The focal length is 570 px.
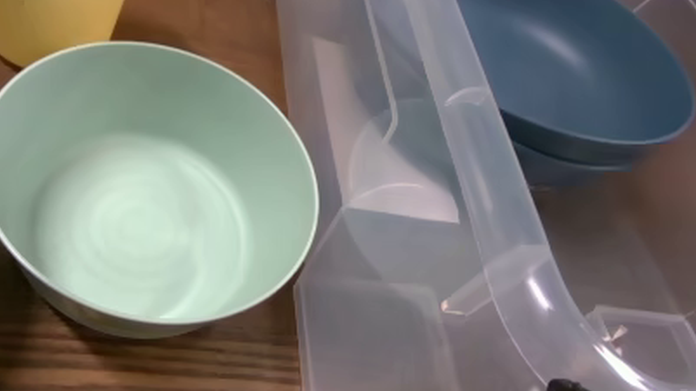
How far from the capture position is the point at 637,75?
36.8 centimetres

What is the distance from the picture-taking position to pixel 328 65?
10.06 inches

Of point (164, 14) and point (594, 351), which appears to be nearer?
point (594, 351)

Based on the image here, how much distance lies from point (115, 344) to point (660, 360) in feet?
0.931

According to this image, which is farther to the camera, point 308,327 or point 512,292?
point 308,327

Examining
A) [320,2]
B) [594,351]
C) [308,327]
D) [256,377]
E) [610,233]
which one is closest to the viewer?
[594,351]

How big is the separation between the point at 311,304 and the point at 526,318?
0.382 feet

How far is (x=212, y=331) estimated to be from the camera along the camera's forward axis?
21.2cm

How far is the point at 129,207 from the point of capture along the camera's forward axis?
221 mm

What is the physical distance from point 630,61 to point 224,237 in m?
0.284

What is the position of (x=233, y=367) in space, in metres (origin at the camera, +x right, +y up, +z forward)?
(-0.043, -0.065, 0.208)

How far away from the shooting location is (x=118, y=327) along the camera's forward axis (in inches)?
6.95

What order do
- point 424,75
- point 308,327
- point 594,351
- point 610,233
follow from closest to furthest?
point 594,351
point 424,75
point 308,327
point 610,233

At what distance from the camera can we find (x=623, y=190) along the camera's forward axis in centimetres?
39.8

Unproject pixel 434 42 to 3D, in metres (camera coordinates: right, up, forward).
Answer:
(0.026, 0.047, 0.180)

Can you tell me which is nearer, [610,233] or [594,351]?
[594,351]

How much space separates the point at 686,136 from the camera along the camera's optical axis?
0.375 m

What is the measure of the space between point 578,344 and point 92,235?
6.66 inches

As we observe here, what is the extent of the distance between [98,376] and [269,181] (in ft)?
0.324

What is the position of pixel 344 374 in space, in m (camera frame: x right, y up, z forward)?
(-0.002, -0.067, 0.212)

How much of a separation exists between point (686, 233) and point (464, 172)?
0.897 ft

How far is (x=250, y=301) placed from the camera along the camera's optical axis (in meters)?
0.184

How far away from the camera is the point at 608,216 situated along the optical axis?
1.248 feet
